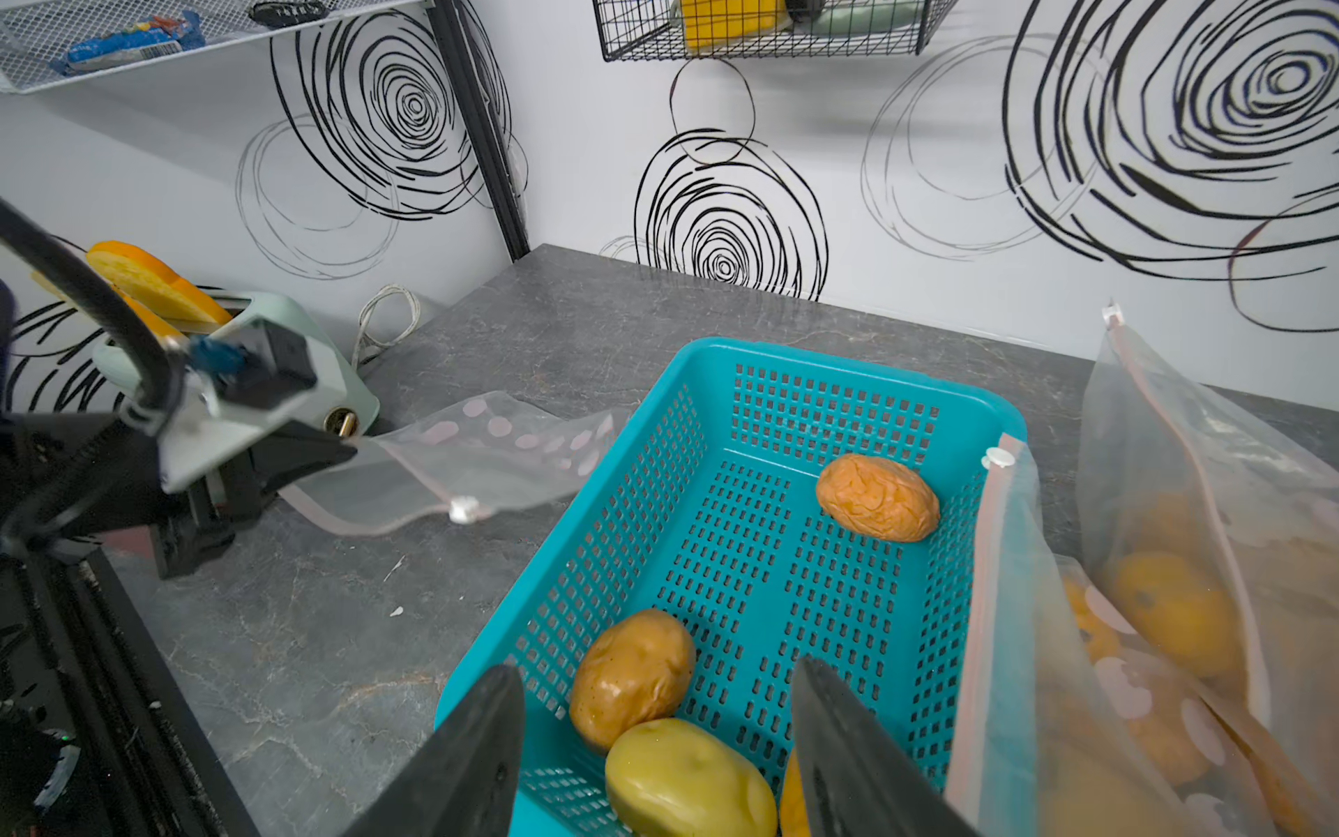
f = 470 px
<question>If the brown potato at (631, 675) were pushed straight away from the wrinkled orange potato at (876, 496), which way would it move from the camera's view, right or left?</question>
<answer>left</answer>
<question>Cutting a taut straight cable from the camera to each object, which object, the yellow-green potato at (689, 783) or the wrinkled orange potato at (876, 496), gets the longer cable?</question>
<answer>the wrinkled orange potato</answer>
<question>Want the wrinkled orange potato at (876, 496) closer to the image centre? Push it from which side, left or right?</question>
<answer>right</answer>
